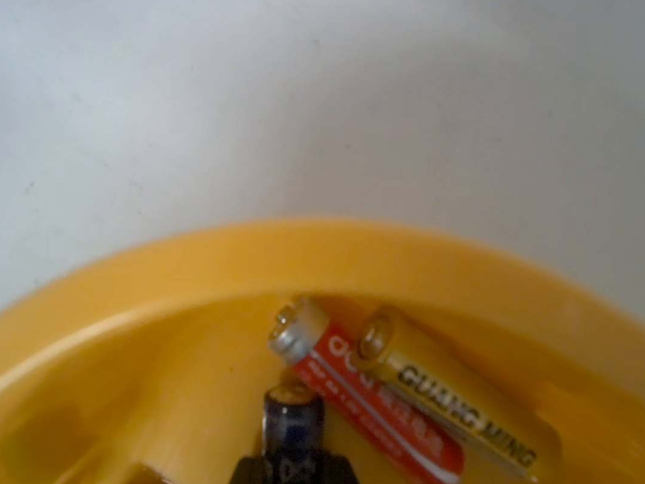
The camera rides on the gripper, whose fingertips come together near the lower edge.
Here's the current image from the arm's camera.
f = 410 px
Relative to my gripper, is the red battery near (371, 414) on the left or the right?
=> Right
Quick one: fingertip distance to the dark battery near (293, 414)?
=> 0.024 m
